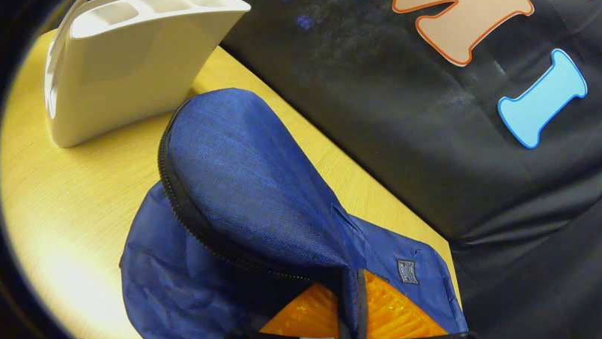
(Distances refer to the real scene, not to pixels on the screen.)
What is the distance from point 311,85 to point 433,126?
30.6 centimetres

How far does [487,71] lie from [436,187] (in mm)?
354

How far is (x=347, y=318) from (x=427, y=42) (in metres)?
0.544

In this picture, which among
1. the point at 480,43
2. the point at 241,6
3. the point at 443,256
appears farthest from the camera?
the point at 443,256

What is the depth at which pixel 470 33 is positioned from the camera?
13.06 inches

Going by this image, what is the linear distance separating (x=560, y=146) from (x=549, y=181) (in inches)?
4.83

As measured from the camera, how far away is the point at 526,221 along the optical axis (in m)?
0.452

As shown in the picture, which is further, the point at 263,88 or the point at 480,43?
the point at 263,88

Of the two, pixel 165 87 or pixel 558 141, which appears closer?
pixel 165 87

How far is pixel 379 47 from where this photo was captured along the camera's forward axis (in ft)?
1.424

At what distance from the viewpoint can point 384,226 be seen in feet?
1.460

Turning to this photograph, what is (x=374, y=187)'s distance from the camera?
0.549 meters

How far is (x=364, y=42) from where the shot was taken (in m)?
0.440

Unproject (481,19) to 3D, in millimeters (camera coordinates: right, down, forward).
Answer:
(346, -370, 298)

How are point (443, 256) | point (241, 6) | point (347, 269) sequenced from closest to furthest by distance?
point (347, 269) → point (241, 6) → point (443, 256)

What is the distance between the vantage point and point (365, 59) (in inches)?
18.11

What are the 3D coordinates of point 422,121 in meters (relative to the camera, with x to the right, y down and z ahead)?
(0.269, -0.125, 0.479)

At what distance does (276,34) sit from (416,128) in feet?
1.404

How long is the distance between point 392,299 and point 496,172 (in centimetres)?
57.4

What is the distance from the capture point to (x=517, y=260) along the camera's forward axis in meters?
0.484

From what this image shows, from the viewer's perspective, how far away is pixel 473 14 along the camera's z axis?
0.299 m

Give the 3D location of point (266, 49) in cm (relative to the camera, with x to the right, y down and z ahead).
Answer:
(-10.3, -33.5, 53.2)

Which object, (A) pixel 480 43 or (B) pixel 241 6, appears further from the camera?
(A) pixel 480 43
